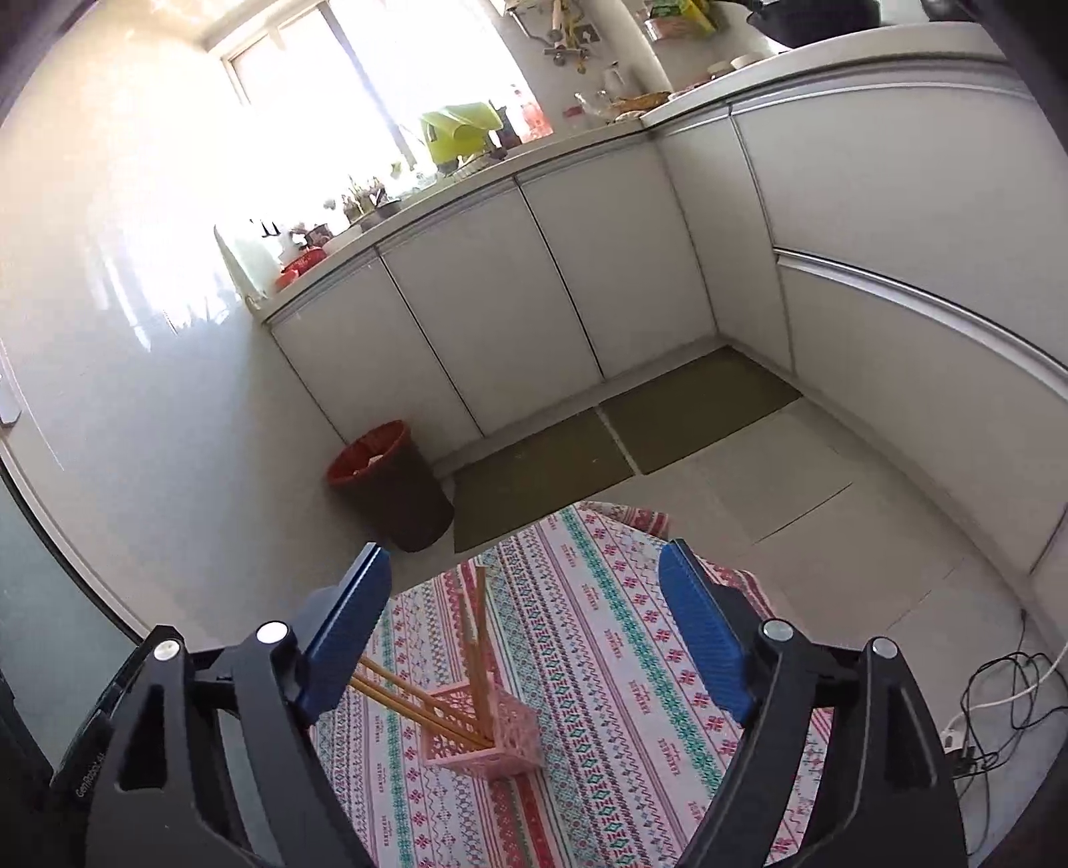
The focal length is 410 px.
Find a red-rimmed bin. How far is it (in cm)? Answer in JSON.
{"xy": [380, 471], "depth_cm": 94.4}
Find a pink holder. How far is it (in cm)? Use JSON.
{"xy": [517, 748], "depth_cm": 27.3}
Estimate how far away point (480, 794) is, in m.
0.292
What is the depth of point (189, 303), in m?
0.675
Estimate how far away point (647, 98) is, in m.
0.910
